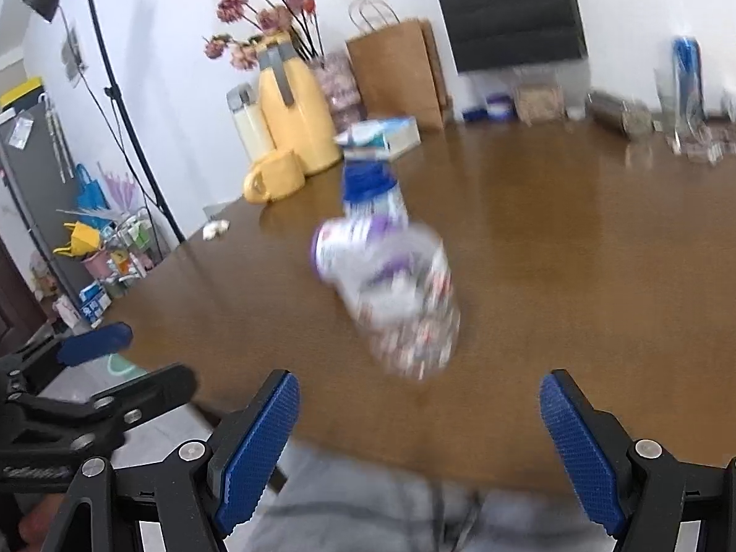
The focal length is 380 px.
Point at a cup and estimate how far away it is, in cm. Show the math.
Pixel: (410, 311)
Opposite edges: (351, 318), (446, 253)
Apparent size = √((446 − 351)² + (318 − 253)²) = 115 px
True size ≈ 7.0 cm
Depth = focal length × true size / apparent size = 380 × 7.0 / 115 = 23.1 cm
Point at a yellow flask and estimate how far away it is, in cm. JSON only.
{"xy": [293, 115], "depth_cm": 68.8}
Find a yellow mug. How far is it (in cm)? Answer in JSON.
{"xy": [274, 177], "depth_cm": 66.3}
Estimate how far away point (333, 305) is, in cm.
36.0
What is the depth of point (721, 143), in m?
0.455
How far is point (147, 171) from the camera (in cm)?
90.2
